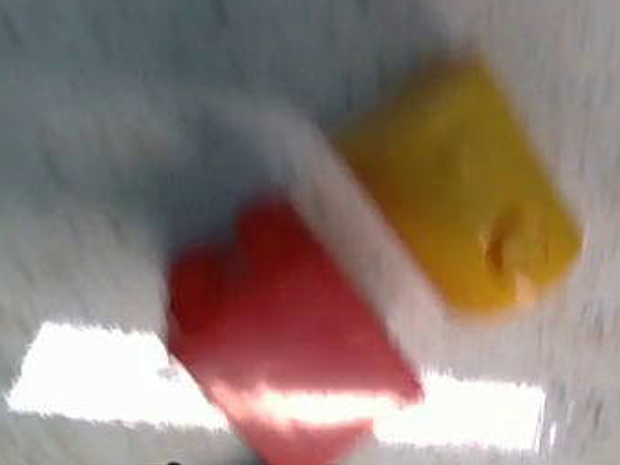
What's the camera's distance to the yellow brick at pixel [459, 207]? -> ~125 mm
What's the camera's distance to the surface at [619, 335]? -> ~172 mm
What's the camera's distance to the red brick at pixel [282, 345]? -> ~123 mm
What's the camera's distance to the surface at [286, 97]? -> ~144 mm
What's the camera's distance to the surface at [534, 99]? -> ~152 mm
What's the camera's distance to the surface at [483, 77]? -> ~123 mm
